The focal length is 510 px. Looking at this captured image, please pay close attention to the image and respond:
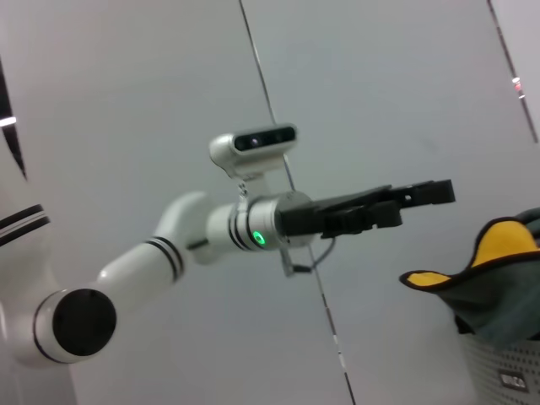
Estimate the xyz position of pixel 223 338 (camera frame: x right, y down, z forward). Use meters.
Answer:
(-0.078, 0.200, 0.760)

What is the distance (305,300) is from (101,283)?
0.370m

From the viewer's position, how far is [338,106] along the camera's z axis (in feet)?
2.600

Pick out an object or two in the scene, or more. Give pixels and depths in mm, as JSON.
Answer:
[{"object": "towel", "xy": [498, 279], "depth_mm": 522}]

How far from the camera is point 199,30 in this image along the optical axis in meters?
0.787

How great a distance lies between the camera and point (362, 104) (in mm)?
794

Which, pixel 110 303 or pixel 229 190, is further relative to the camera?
pixel 229 190

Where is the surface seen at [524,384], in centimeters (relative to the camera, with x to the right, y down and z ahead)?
(25.6, 18.6, 53.2)

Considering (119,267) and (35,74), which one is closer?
(119,267)

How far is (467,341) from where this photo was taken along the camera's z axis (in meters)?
0.647

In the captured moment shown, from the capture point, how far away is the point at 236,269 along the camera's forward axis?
77.0cm

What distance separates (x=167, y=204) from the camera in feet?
2.514

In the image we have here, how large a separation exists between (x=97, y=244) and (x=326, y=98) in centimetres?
40.8

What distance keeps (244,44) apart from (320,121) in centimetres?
16.7

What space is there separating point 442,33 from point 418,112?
0.131 meters

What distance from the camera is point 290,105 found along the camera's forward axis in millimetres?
789

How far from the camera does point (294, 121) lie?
31.04 inches
